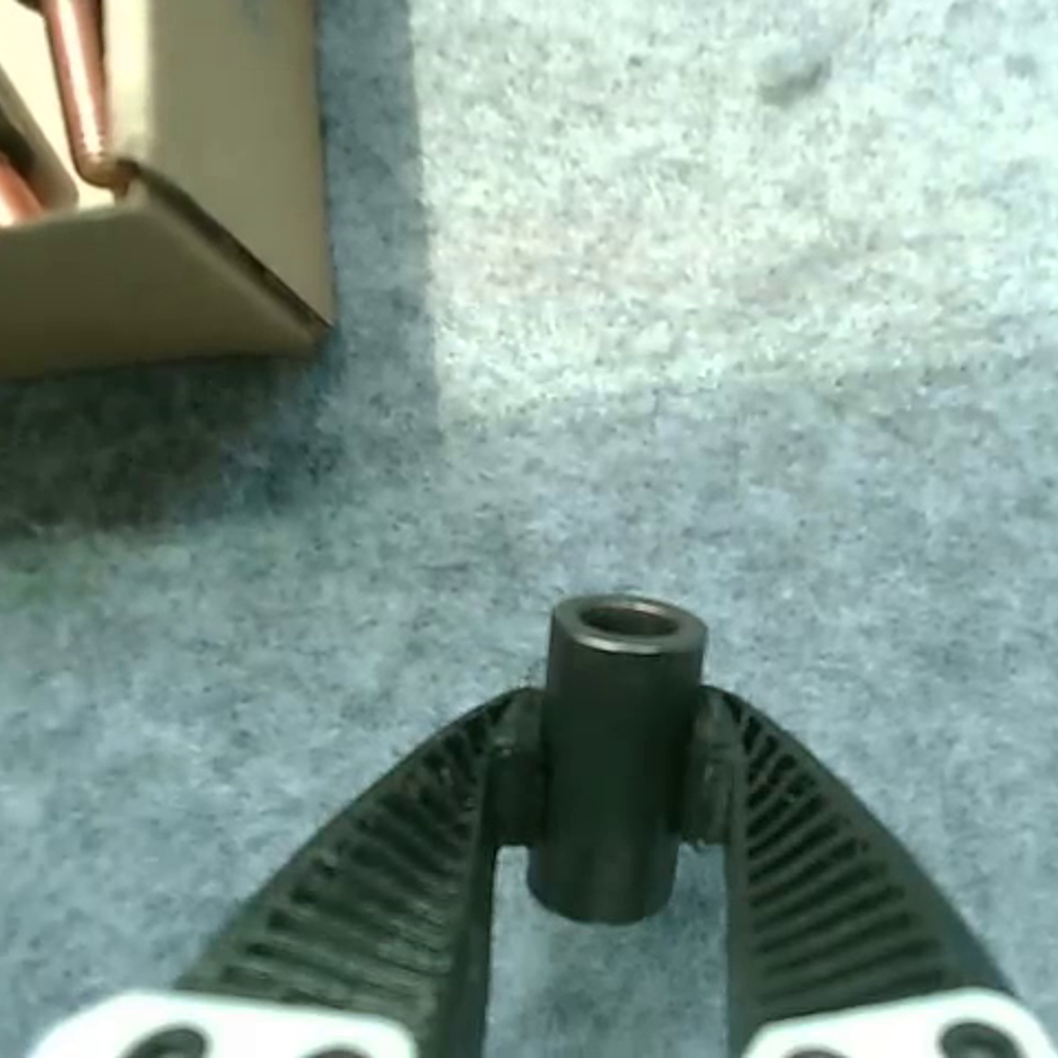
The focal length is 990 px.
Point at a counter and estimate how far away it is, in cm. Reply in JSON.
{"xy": [931, 331], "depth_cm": 15.1}
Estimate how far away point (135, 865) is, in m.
0.14
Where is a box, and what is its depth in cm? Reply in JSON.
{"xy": [137, 265], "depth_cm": 11.8}
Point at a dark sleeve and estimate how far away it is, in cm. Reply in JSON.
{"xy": [613, 752], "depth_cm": 11.3}
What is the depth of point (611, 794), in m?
0.11
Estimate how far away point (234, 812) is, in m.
0.15
